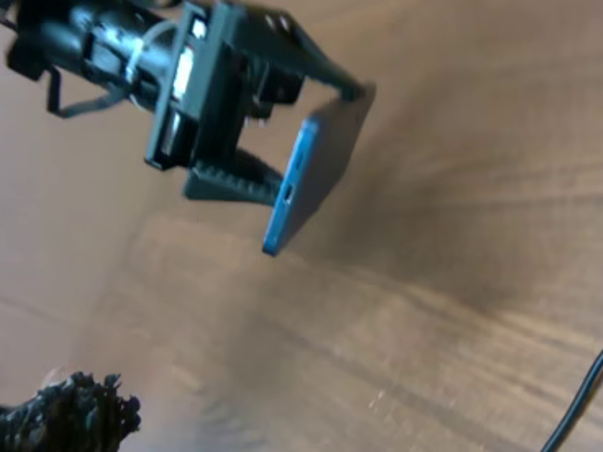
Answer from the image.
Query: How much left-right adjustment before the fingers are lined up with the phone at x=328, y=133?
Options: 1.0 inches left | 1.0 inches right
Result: 1.0 inches left
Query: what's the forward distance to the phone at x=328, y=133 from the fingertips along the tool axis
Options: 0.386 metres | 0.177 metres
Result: 0.177 metres
